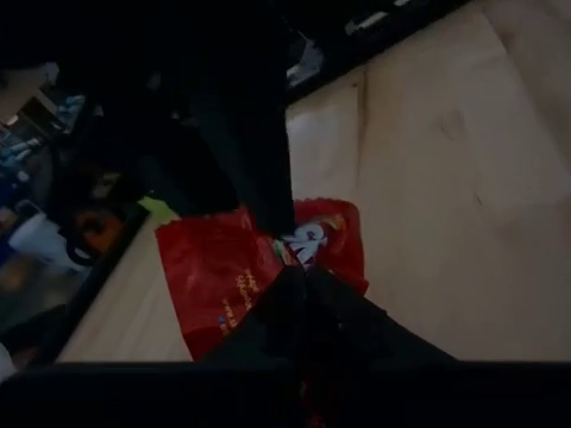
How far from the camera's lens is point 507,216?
21.3cm

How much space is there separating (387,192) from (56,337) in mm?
428

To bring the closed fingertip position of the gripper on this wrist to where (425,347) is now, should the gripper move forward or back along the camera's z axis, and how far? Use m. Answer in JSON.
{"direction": "back", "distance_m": 0.047}

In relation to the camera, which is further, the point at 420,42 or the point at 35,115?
the point at 35,115

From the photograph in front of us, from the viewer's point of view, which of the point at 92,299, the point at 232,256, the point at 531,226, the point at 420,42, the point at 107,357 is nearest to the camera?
the point at 232,256

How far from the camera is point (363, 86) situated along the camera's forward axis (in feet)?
1.522

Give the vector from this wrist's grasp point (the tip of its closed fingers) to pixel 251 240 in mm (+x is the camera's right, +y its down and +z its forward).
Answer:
(-18, -12, 10)

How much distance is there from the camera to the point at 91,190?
19.3cm

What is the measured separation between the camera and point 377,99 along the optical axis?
0.418 m

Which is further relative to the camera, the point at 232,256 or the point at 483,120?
the point at 483,120

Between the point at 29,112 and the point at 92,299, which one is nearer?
the point at 92,299

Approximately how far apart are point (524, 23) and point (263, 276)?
1.225 ft

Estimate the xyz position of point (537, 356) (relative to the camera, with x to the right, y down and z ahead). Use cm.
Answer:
(10.3, 5.8, 15.7)

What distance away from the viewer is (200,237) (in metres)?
0.122

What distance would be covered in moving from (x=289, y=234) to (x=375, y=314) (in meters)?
0.049

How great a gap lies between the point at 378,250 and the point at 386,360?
0.661 ft

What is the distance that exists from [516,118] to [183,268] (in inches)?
10.01

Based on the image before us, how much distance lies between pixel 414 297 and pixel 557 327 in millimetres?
67

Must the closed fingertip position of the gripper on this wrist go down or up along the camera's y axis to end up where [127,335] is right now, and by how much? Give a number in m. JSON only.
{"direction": "down", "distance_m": 0.101}

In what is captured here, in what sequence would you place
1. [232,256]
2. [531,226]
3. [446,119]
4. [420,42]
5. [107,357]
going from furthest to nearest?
[420,42], [107,357], [446,119], [531,226], [232,256]

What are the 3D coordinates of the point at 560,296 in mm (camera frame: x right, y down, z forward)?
(120, 36, 168)

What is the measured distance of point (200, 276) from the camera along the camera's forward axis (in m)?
0.115

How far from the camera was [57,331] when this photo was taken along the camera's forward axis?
46.4 cm

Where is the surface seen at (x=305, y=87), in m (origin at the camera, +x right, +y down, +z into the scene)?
(0.028, -0.181, 0.553)

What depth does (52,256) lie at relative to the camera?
3.413m

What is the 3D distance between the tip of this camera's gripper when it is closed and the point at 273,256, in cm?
1.5

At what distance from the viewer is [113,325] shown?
1.359 feet
